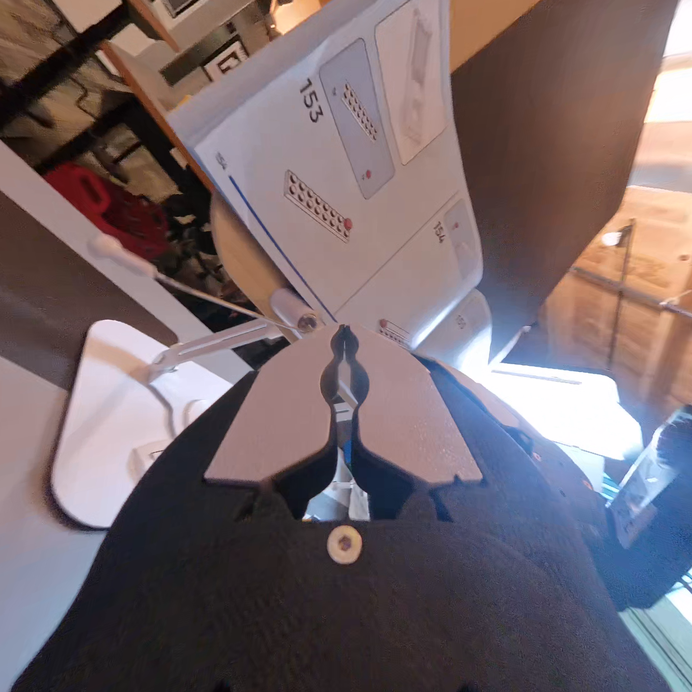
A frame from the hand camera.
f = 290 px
further back: the open instruction booklet located at column 337, row 194 or the dark wall panel located at column 554, row 150: the dark wall panel
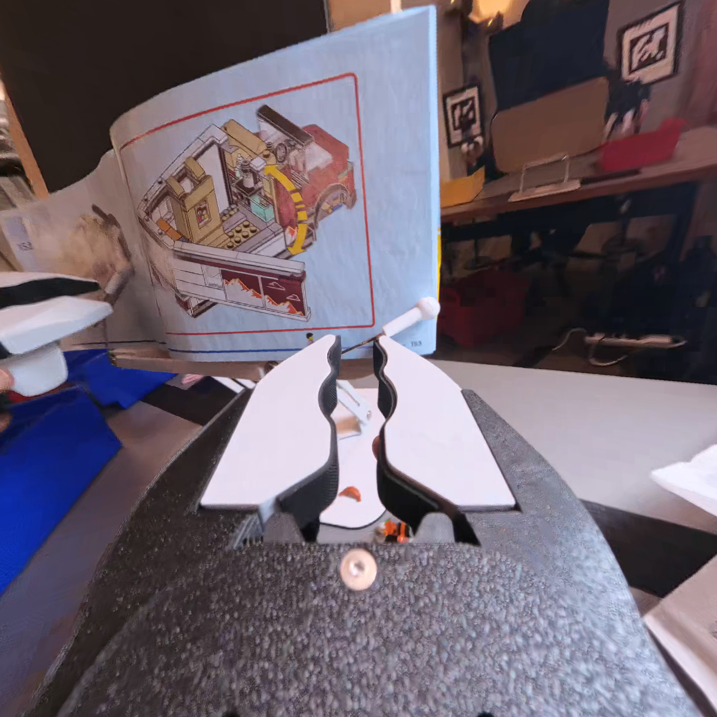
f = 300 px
further back: the surface at column 640, row 374 or the surface at column 104, row 120: the surface at column 640, row 374
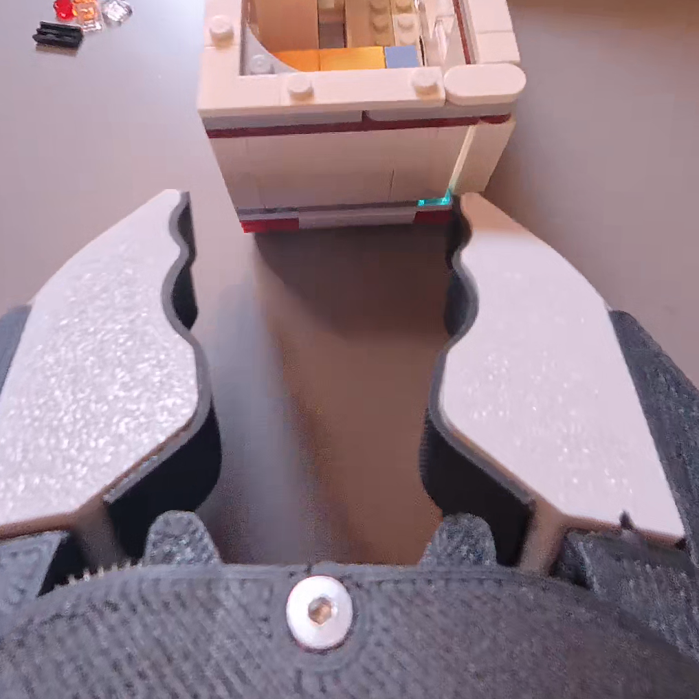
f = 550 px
further back: the surface at column 662, row 358 or the brick-built camper van located at column 350, row 146: the brick-built camper van located at column 350, row 146
